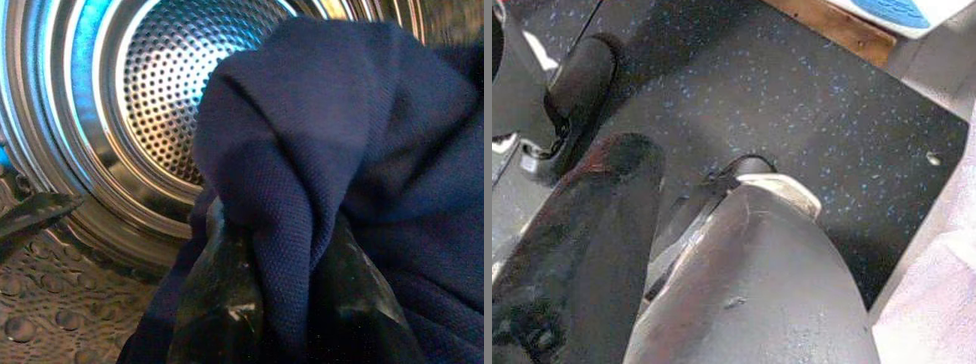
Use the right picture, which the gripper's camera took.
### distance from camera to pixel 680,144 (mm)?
about 649 millimeters

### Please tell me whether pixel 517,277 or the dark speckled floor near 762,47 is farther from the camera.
the dark speckled floor near 762,47

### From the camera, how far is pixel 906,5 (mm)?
about 555 millimeters

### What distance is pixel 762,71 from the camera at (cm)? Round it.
about 63 centimeters

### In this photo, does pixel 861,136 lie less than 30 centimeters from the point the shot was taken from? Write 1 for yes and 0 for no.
0

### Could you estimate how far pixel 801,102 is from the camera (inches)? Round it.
about 25 inches

